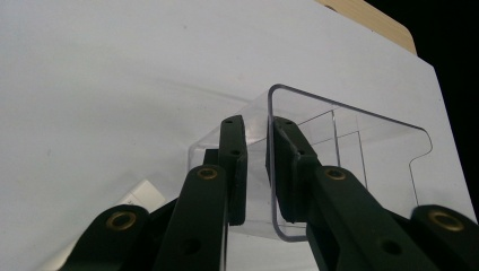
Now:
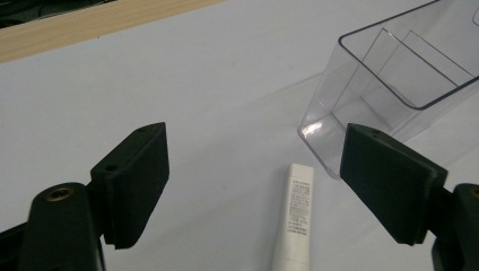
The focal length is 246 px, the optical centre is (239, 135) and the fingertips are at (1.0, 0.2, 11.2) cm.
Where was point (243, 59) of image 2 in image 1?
[200, 30]
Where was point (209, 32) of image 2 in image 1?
out of view
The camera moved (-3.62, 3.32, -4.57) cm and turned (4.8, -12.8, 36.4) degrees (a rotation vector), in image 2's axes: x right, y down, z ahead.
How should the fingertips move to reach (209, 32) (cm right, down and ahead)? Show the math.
In image 1: out of view, so can't triangulate
Estimated depth ≈ 29.3 cm
Right of the camera = (x − centre x) × depth ÷ focal length = (209 − 239) × 29.3 ÷ 246 = -3.6 cm
Down from the camera = (y − centre y) × depth ÷ focal length = (32 − 135) × 29.3 ÷ 246 = -12.3 cm
Offset = (right, down, depth) − fingertips = (-3.6, -12.3, 29.3) − (1.0, 0.2, 11.2) = (-4.6, -12.5, 18.1) cm
Between the fingers? no
